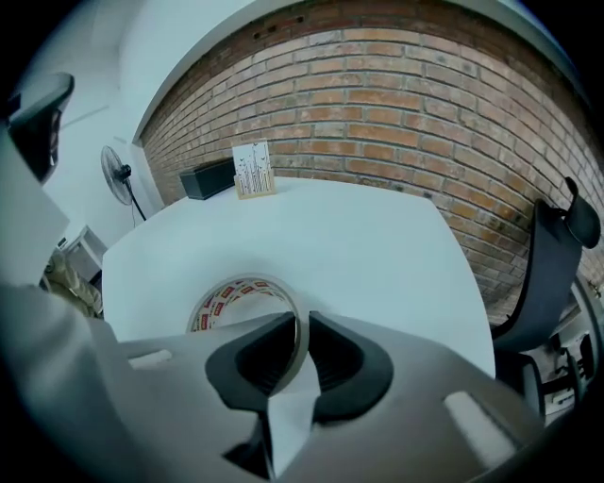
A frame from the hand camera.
> Along the viewing direction, how far away is point (268, 167) (m)?
Around 0.349 metres.
> Quick one: depth of point (316, 164) (m)?
0.539 metres, roughly.
> Looking at this photo, would you say point (279, 253) is nearer to the camera than point (376, 281)?
no
> distance camera point (238, 207)
Report lengths in m.
0.335 metres or so.
> the depth at point (242, 177) (m)?
0.345 metres.
